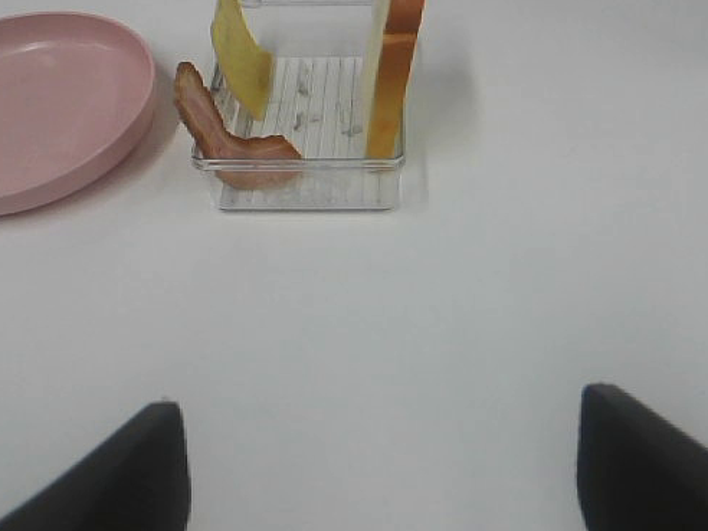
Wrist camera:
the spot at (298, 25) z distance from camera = 56.0 centimetres
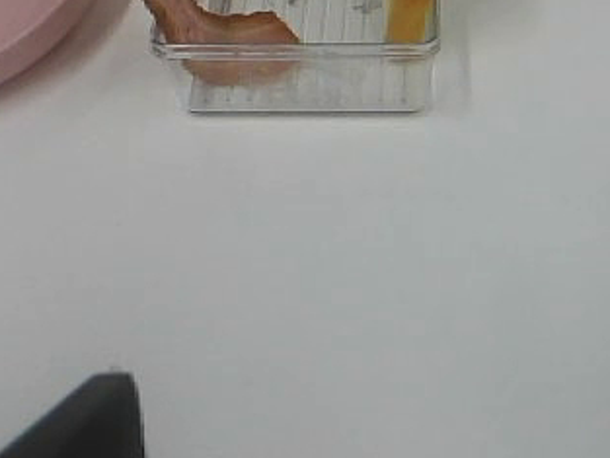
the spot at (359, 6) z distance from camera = 51.7 centimetres
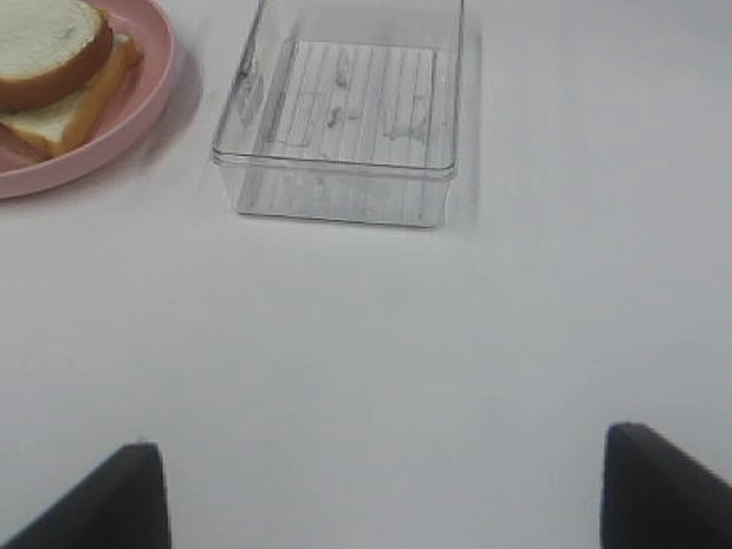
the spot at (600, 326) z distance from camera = 42.9 centimetres
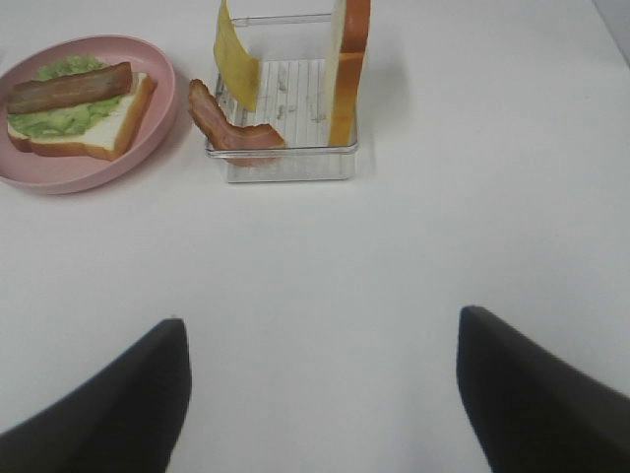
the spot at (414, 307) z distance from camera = 37.3 centimetres
